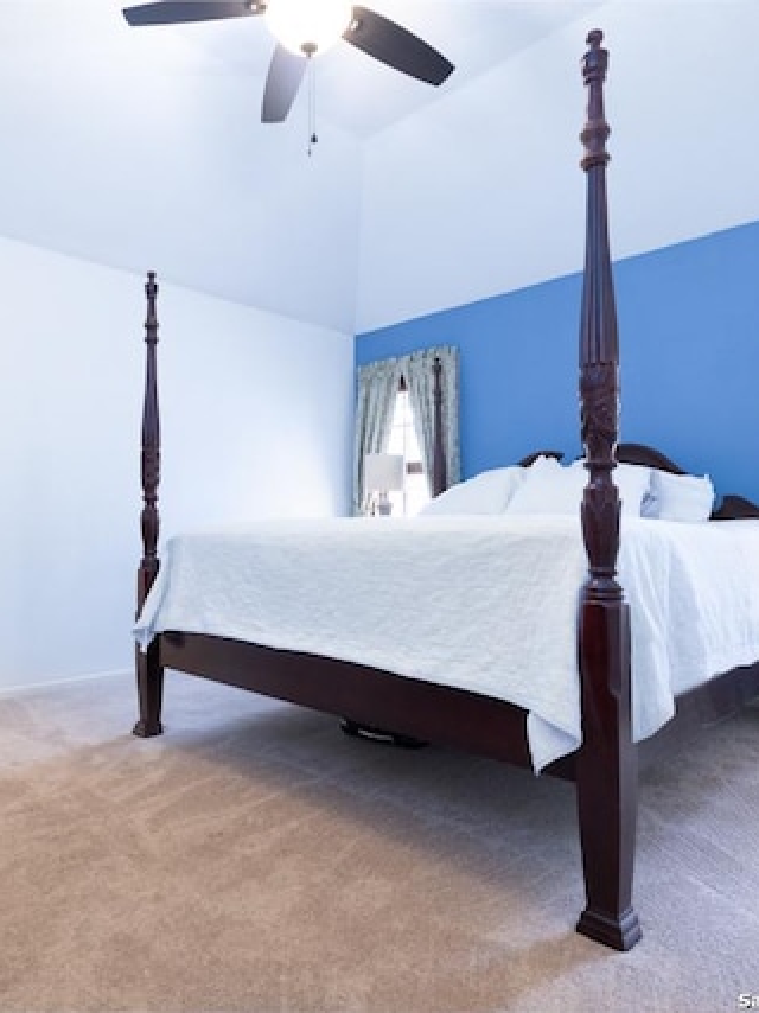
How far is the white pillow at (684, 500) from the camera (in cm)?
325.0
